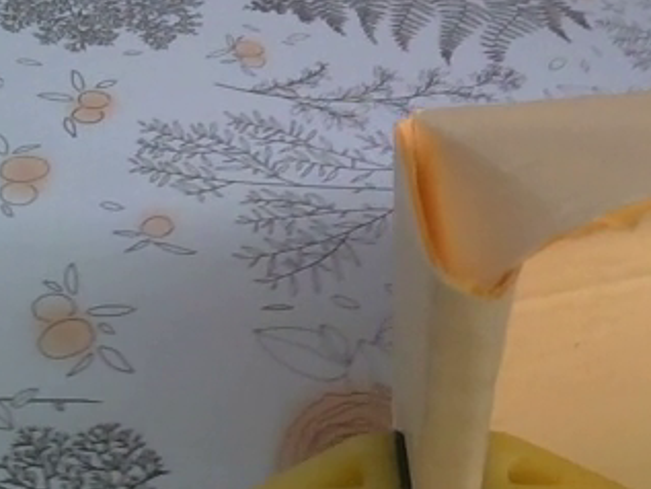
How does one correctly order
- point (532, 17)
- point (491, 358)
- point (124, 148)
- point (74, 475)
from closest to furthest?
point (491, 358), point (74, 475), point (124, 148), point (532, 17)

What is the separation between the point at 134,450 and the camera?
187 millimetres

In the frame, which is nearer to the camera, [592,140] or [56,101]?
[592,140]

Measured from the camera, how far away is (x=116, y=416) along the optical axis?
192 mm

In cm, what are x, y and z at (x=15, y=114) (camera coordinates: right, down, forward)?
(-9.4, -4.0, 25.4)

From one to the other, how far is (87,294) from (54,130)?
65 mm

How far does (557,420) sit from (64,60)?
218 mm

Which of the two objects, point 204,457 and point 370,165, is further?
point 370,165

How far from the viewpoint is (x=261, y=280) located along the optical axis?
0.225m

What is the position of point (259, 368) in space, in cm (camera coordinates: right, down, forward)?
(-1.6, 3.1, 20.6)

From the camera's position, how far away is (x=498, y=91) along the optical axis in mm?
305

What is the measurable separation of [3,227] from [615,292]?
0.172m

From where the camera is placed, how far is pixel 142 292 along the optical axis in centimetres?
21.6

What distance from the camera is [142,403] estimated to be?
0.640ft

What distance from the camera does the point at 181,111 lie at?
267 millimetres

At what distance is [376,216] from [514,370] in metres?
0.142

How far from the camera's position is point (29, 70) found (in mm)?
269

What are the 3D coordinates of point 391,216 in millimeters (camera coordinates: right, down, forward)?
(21, -9, 249)

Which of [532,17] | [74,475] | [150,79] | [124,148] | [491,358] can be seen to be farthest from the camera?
[532,17]

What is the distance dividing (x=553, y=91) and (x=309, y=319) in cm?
15.6

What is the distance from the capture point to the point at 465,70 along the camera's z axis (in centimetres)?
31.0

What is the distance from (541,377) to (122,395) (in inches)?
4.59

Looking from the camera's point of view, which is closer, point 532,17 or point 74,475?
point 74,475
